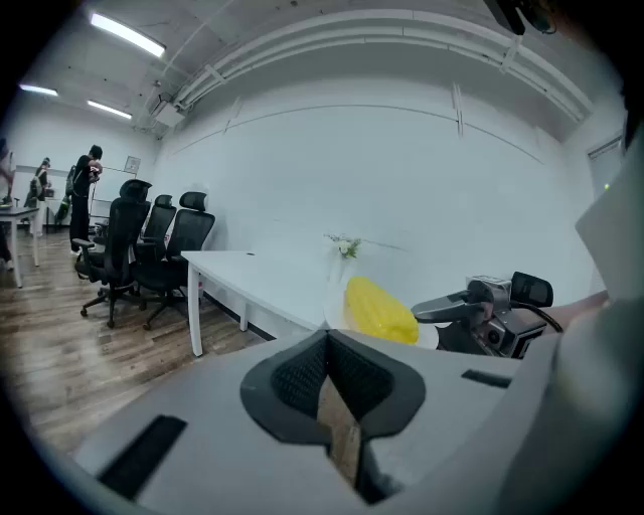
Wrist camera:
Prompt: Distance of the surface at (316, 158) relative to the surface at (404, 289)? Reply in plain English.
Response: I get 119.8 cm.

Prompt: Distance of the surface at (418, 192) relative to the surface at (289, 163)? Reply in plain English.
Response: I get 106.1 cm.

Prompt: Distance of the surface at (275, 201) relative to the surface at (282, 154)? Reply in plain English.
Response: I get 46.6 cm.

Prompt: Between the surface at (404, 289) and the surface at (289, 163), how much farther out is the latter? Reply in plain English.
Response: The gap is 25.3 cm.

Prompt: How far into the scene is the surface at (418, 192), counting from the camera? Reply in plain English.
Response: About 88.8 cm.

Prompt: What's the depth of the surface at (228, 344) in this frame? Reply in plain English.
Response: 110.1 cm.

